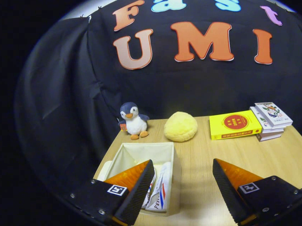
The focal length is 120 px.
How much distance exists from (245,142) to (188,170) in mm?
312

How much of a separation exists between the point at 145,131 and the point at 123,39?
0.74 metres

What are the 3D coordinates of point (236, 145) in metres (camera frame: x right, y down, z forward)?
(0.374, 0.177, 0.408)

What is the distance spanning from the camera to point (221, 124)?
508 millimetres

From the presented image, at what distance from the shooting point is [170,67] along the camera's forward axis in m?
0.67

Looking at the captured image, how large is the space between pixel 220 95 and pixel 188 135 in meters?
0.39

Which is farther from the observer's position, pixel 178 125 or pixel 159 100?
pixel 159 100

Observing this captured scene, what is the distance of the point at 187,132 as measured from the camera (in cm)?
51.1

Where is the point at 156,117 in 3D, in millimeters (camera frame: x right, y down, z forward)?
(36, 40, 919)

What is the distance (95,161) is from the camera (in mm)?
881

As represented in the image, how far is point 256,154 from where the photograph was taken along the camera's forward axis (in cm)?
31.4

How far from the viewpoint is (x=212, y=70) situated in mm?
582

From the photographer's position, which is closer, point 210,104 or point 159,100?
point 210,104

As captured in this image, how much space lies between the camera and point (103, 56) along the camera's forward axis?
0.79 meters

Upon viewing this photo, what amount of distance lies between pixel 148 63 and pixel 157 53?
0.10 metres

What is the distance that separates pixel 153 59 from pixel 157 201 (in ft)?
2.69

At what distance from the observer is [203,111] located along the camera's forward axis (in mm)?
744

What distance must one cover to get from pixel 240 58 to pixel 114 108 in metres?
1.04

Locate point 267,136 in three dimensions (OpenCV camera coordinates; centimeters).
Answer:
(53.8, 13.5, 33.8)

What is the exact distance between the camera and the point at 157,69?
710 mm
